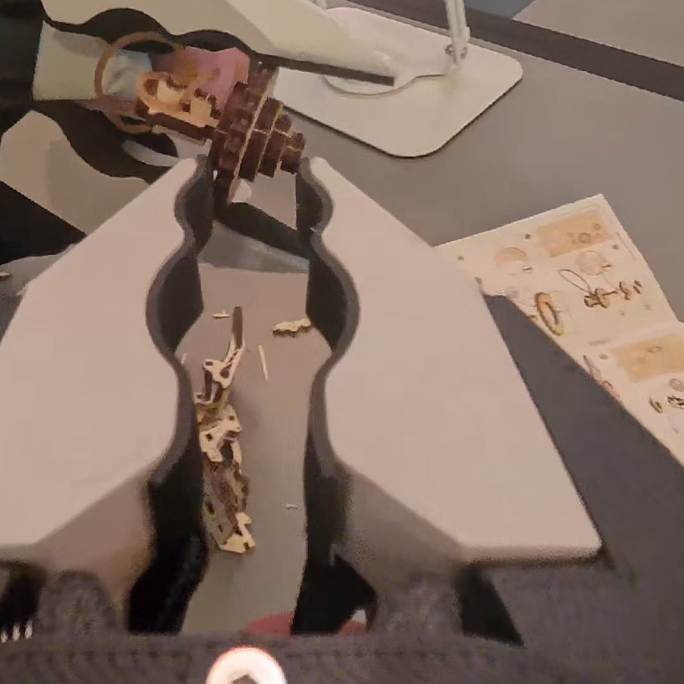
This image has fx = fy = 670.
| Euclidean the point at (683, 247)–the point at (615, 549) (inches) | 17.0 |
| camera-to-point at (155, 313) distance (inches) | 3.5 |
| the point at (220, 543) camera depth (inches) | 13.2 |
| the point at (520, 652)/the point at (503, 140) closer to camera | point at (520, 652) |
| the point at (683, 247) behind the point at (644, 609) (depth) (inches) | 15.1 |
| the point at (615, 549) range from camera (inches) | 2.8 |
